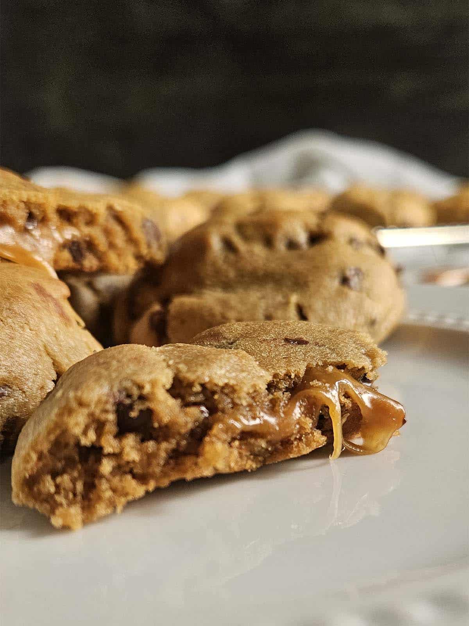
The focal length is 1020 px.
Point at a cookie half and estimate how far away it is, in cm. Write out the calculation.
Location: (196, 416)
Edges: (15, 460), (384, 360)
Apparent span = sqrt((384 - 15)**2 + (460 - 360)**2) = 382 px
True span ~ 7.3 cm
Distance from the camera = focal length * true span / apparent span = 1020 * 7.3 / 382 = 19.5 cm
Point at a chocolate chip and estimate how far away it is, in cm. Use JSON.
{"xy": [133, 422], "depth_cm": 19.2}
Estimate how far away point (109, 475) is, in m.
0.19
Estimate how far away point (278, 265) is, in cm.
27.0
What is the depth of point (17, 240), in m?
0.24
